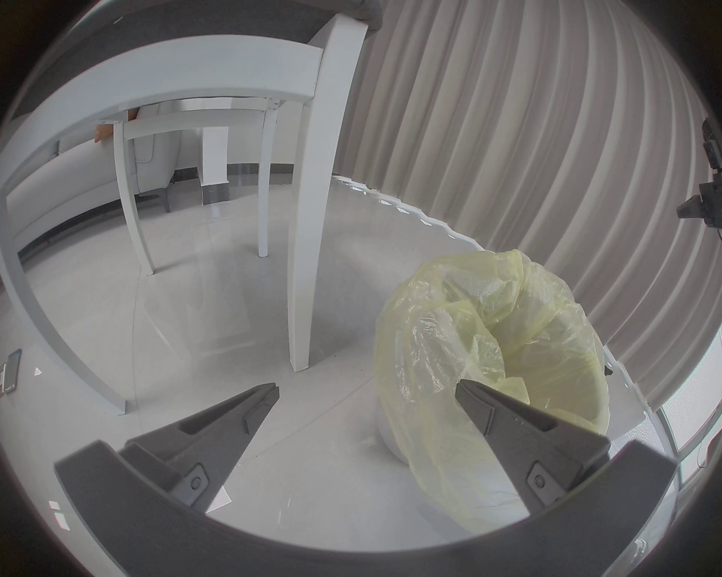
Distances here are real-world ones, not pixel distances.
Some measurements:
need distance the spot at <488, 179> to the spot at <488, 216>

about 22.9 cm

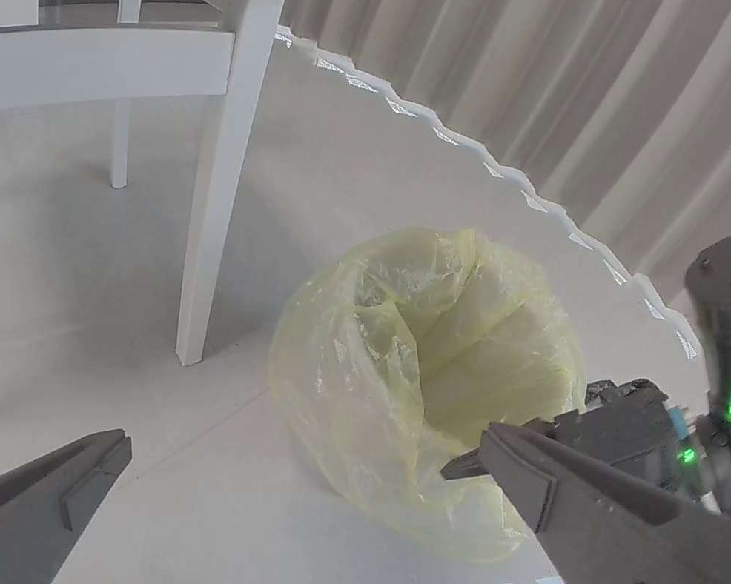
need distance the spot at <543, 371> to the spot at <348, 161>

about 75.1 cm

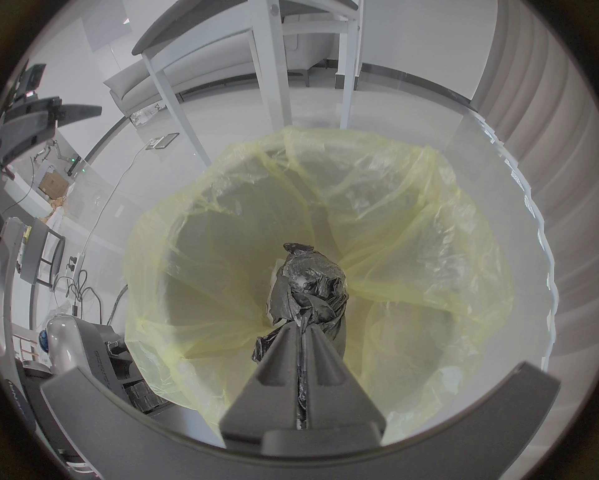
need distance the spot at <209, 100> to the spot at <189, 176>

about 97.6 cm

